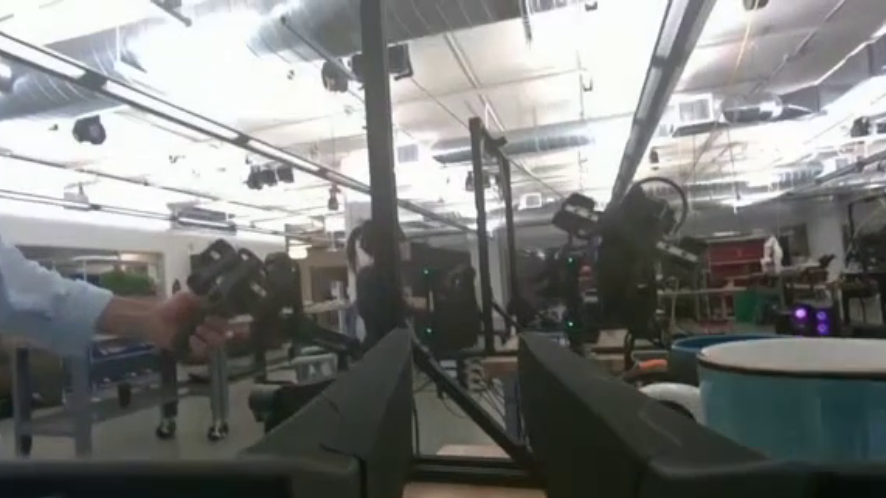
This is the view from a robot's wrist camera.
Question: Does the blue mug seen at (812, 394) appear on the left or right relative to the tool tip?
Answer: right

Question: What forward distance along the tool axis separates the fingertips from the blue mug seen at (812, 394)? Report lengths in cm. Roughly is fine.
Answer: 6

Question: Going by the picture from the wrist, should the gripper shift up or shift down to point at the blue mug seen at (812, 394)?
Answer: down

